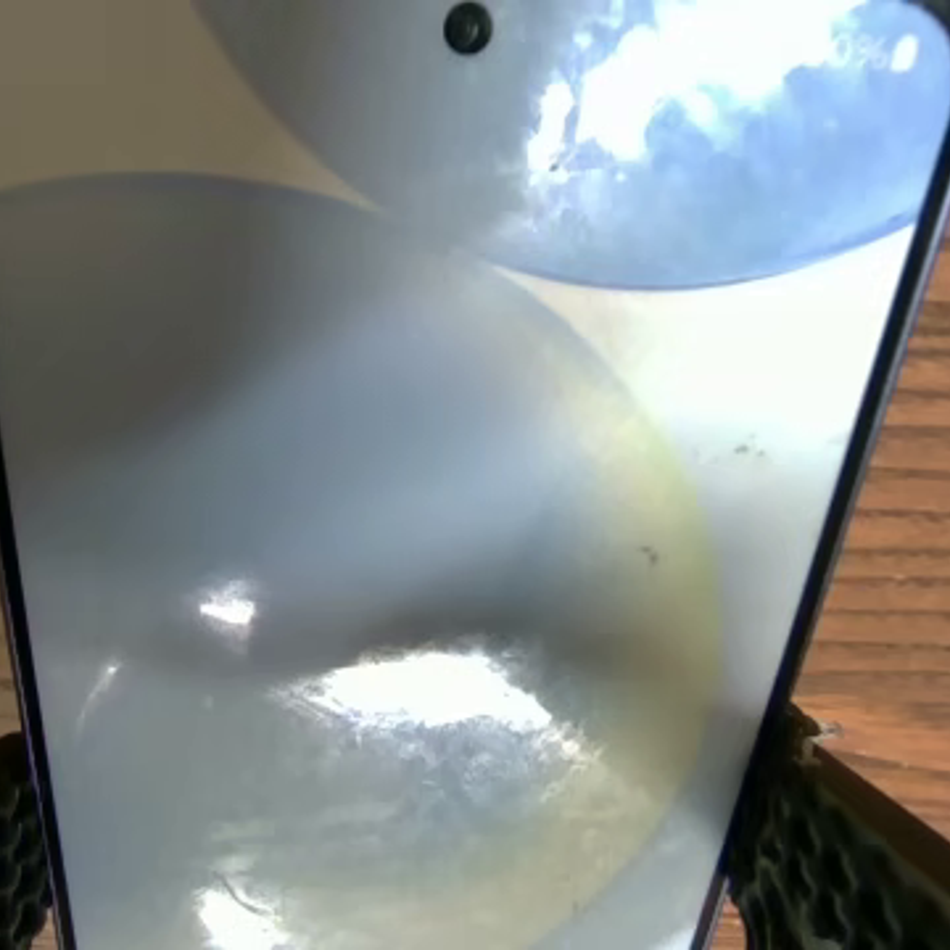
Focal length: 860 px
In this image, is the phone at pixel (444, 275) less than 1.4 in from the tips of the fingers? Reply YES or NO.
NO.
